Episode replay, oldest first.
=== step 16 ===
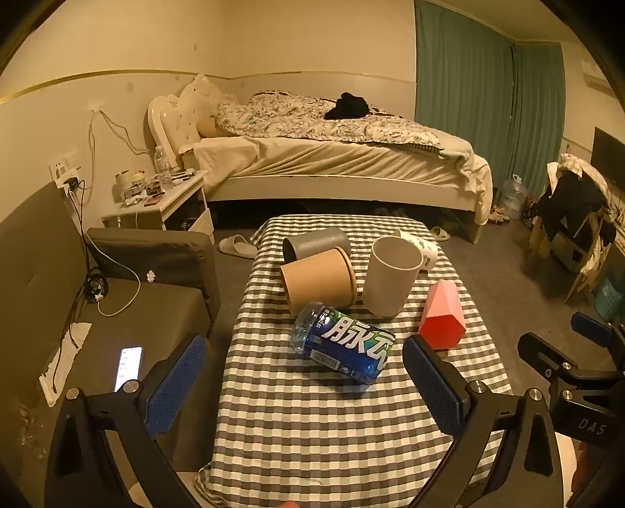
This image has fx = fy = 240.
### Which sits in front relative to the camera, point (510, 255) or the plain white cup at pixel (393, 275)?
plain white cup at pixel (393, 275)

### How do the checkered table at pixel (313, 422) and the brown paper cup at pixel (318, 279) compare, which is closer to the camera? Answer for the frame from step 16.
checkered table

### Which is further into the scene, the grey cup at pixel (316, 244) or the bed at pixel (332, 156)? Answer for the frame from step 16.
bed

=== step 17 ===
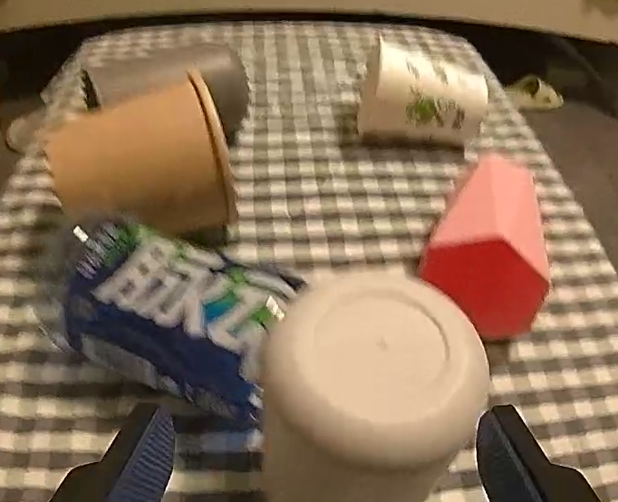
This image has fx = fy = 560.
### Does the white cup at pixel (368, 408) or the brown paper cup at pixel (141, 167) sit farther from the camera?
brown paper cup

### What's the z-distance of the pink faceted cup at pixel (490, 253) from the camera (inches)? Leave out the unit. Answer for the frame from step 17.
9.5

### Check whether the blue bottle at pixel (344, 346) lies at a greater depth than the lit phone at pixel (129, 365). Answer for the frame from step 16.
no

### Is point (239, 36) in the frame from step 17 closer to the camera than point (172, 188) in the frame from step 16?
yes

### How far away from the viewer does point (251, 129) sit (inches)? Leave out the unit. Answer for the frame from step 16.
50.6

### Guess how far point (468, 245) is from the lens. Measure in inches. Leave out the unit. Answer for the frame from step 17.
9.6

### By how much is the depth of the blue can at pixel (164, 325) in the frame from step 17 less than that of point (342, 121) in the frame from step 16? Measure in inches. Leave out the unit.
43.1

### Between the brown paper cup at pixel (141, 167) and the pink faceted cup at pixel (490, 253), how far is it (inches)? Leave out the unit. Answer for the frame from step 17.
6.7

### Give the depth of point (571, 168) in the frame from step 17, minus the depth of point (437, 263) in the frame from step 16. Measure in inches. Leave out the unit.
33.2

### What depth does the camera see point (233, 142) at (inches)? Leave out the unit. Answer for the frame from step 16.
47.2

